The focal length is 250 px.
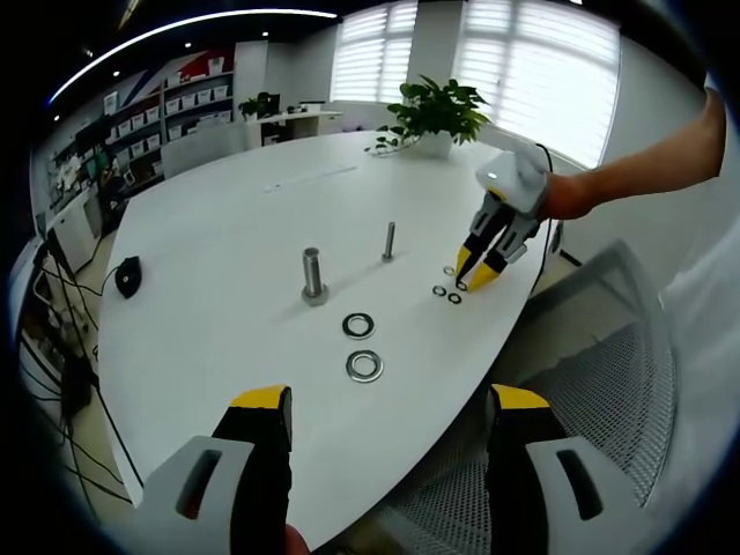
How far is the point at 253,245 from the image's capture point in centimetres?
35.9

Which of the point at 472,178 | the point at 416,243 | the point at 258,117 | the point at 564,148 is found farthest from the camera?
the point at 258,117

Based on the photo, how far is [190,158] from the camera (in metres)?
0.69

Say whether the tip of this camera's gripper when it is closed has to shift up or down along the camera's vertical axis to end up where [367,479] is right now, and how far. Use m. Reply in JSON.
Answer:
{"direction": "down", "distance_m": 0.101}

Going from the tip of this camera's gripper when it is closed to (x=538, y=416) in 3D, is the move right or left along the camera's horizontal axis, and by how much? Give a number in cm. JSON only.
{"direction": "right", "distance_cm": 5.7}

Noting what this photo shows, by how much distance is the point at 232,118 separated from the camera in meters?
2.86

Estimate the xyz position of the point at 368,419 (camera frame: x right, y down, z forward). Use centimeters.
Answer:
(-1.2, 12.1, 19.4)

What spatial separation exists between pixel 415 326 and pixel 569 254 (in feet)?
8.56

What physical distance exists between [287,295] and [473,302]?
243 mm

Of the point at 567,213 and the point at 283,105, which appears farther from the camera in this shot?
the point at 283,105

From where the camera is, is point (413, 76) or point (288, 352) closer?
point (288, 352)

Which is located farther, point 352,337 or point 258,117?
point 258,117

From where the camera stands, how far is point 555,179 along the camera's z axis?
0.751 feet

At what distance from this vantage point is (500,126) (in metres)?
2.04

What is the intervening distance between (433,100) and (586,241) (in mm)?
2141

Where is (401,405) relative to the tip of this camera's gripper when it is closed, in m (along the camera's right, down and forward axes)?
(0.015, 0.054, 0.091)

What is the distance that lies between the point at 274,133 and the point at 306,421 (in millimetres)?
3578

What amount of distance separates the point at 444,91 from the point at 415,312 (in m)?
0.97

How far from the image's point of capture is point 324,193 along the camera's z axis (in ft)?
1.72

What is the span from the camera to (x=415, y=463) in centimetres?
16.6

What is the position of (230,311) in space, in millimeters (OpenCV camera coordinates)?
(-187, 35, 260)

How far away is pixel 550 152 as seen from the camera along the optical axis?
1.79m

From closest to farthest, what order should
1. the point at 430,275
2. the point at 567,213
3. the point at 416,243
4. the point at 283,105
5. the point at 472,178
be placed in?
the point at 567,213 → the point at 430,275 → the point at 416,243 → the point at 472,178 → the point at 283,105

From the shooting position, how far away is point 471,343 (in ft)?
0.87

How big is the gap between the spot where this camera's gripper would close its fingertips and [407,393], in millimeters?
112

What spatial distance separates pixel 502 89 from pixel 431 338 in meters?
2.89

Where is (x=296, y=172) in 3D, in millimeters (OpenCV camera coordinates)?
(-247, -321, 629)
